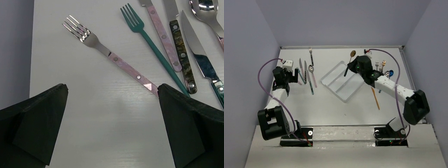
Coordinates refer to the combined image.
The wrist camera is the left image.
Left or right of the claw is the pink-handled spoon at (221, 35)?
right

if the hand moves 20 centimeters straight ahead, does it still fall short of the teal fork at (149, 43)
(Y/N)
N

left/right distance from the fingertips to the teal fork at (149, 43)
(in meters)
right by 0.055 meters

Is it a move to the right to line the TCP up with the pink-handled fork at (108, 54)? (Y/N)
N

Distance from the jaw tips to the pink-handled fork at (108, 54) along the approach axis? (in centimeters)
roughly 10.9 centimeters

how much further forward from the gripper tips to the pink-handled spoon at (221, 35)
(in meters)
roughly 0.111 meters

